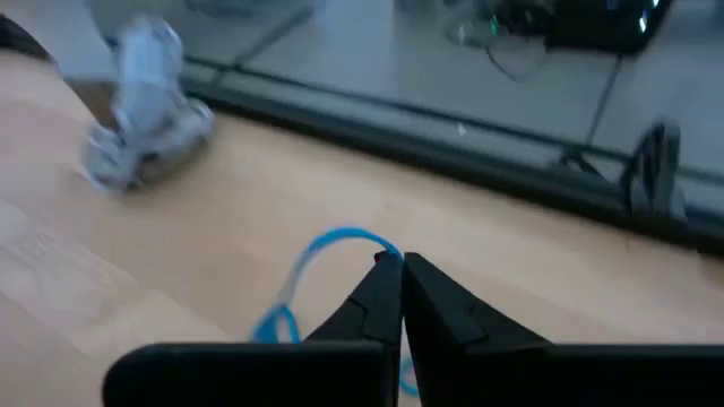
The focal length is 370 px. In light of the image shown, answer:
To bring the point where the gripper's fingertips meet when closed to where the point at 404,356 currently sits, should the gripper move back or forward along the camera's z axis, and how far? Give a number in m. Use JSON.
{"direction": "forward", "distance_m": 0.074}

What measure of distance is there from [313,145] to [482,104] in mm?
1345

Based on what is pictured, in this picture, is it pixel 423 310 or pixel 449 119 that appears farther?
pixel 449 119

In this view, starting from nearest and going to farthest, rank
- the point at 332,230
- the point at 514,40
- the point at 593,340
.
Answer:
the point at 593,340 → the point at 332,230 → the point at 514,40

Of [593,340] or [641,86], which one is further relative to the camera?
[641,86]

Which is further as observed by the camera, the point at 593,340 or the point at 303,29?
the point at 303,29

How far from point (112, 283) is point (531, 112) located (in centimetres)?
150.2

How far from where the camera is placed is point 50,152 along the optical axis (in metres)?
0.33

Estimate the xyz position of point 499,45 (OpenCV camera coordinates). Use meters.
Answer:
(0.666, -0.780, 1.777)

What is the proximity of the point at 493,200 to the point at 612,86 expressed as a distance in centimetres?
156.0

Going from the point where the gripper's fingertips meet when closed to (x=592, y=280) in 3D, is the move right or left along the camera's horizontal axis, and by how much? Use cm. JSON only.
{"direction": "right", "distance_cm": 11.7}

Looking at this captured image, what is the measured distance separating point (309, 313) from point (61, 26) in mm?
227

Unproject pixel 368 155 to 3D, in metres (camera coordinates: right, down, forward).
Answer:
(0.003, -0.038, 0.282)

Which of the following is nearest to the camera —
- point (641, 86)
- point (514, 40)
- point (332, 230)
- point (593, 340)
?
point (593, 340)

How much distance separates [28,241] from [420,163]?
28.7 cm

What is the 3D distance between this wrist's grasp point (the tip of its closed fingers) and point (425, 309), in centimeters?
3.3

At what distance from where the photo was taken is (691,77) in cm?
140.8

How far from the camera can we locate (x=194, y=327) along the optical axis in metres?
0.20

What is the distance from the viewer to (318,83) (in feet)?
5.54

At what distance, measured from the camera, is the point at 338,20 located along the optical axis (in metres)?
2.12

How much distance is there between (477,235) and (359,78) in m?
1.58

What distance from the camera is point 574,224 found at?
226 millimetres

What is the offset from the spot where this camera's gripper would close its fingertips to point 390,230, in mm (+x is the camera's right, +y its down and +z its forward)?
(7, -2, 127)

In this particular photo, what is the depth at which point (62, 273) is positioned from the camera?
238 mm

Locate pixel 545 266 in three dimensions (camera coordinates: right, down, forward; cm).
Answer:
(10.5, 3.6, 21.0)

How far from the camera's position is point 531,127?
136.1cm

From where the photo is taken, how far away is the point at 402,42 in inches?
74.41
